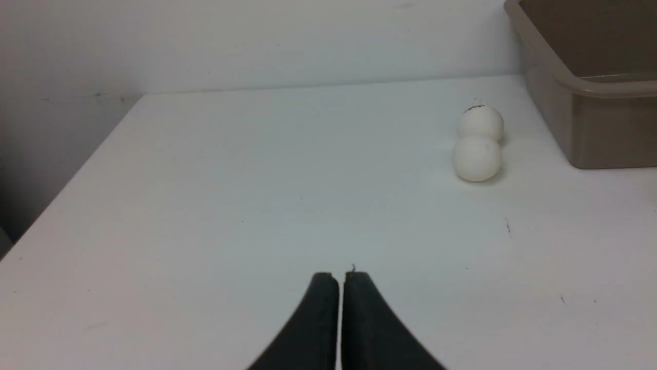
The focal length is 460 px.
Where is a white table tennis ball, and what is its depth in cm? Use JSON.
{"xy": [478, 152], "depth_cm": 37.7}
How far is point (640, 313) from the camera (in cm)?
28.6
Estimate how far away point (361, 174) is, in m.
0.420
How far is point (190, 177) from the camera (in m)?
0.439
